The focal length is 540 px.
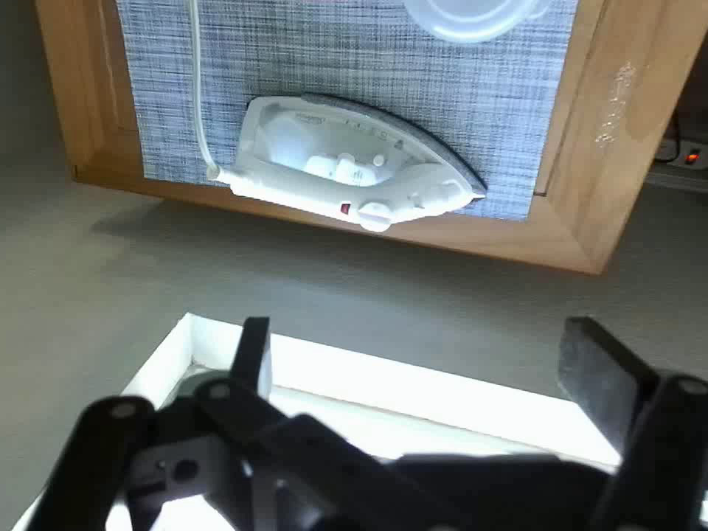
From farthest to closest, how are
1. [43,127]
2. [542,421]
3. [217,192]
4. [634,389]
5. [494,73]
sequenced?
[43,127], [217,192], [542,421], [494,73], [634,389]

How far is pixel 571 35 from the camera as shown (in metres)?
0.487

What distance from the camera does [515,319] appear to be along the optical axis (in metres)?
0.645

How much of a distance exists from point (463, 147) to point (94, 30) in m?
0.407

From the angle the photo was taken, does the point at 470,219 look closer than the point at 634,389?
No

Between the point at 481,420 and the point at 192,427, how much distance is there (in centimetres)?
52.7

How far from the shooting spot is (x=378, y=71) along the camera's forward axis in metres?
0.534

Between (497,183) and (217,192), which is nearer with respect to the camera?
(497,183)

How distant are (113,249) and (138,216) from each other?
0.311ft

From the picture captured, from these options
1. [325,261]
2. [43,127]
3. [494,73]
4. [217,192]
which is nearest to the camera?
[494,73]

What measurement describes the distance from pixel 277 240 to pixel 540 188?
361mm

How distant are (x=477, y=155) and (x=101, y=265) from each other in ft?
1.623

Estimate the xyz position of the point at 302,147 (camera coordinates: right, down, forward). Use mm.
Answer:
(-53, -118, 542)

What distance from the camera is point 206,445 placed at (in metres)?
0.110

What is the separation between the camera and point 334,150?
54.2 cm

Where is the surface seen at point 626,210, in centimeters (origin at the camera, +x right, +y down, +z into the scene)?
(27.3, -5.5, 56.6)

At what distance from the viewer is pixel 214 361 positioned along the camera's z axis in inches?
25.51

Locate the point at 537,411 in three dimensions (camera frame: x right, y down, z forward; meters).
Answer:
(0.186, 0.150, 0.566)

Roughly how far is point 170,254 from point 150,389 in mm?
217

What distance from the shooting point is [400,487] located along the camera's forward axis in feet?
0.257

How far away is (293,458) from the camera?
8.7cm

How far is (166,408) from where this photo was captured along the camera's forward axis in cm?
11.5
